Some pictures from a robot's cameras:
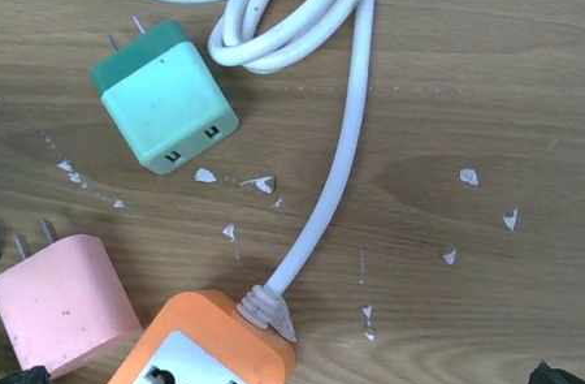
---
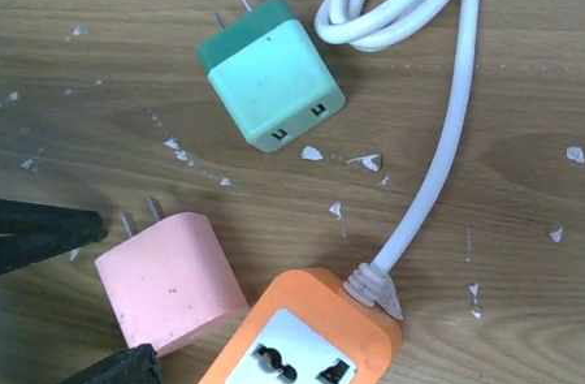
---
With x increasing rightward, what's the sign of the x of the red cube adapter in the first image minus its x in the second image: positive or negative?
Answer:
negative
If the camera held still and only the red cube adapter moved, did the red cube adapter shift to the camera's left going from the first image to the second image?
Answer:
no
